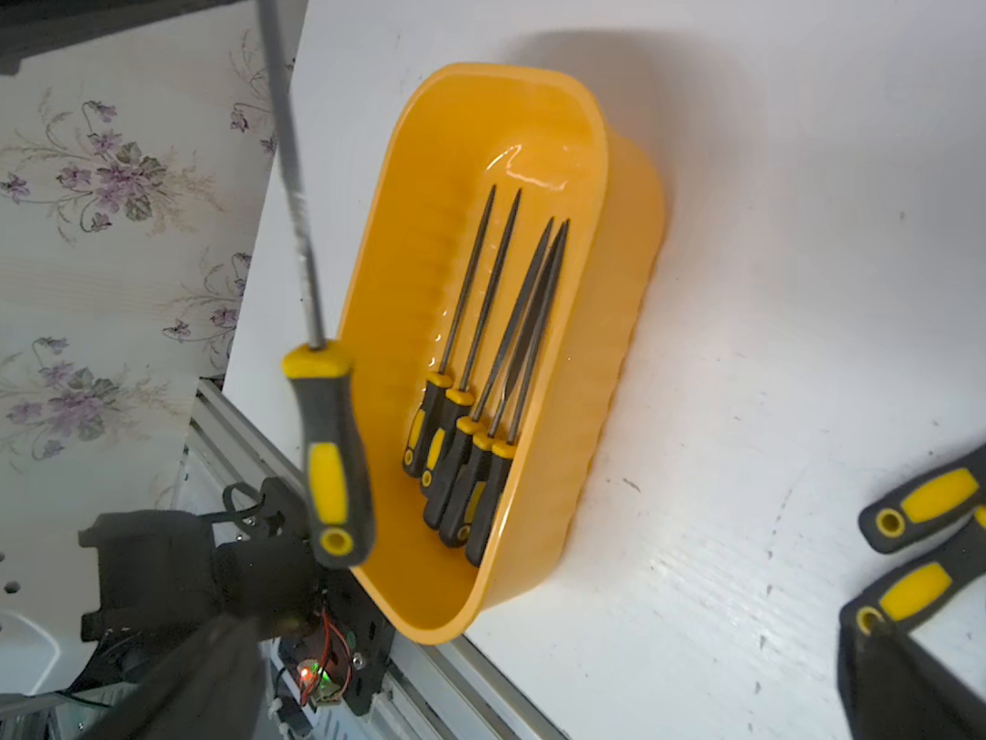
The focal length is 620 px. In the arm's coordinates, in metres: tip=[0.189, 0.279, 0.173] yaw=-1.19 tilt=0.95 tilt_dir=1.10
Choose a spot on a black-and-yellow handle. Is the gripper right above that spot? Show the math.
Black-and-yellow handle: at (921, 506)
Where the gripper would land: (856, 536)
Gap right in the picture ≈ 0.021 m
Gap up in the picture ≈ 0.011 m
Picture right, in the arm's axes = (cos(yaw), sin(yaw)) = (cos(-1.19), sin(-1.19)) = (0.372, -0.928)
Picture up, in the arm's axes = (-sin(yaw), cos(yaw)) = (0.928, 0.372)
Move = gap right × picture right + gap up × picture up = 0.021 × (0.372, -0.928) + 0.011 × (0.928, 0.372) = (0.018, -0.015) m
Goal = tip + move = (0.189, 0.279) + (0.018, -0.015) = (0.207, 0.264) m
Length of the move = √(0.018² + (-0.015)²) = 0.023 m
Lined up (within 0.02 m)? 0.023 ≥ 0.02, so no
